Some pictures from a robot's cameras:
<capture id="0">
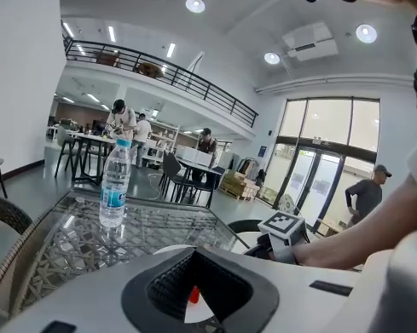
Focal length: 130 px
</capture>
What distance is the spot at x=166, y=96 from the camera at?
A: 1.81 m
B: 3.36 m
B: 3.36 m

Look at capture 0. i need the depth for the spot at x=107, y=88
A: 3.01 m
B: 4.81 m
A: 3.01 m

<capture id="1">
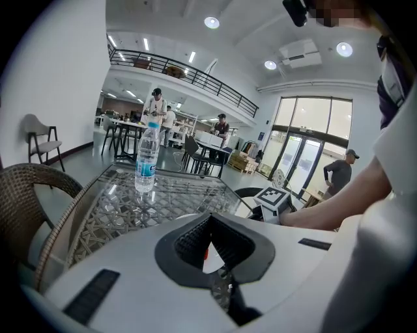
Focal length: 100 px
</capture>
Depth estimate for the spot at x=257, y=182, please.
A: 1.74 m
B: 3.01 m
B: 3.01 m

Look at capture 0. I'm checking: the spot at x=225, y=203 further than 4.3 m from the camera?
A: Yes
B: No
B: No

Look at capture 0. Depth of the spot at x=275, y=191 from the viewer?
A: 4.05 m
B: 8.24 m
A: 4.05 m

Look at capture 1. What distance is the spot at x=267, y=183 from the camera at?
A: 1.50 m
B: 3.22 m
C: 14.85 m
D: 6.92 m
B: 3.22 m

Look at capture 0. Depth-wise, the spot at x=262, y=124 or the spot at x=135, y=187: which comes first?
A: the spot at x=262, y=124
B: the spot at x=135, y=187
B: the spot at x=135, y=187

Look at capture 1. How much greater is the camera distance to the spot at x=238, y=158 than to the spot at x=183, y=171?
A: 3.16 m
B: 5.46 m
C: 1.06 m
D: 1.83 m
D: 1.83 m

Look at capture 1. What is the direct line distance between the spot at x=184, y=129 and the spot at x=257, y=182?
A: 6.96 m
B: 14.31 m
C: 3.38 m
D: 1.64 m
C: 3.38 m

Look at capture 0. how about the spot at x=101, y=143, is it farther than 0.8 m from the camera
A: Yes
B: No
A: Yes

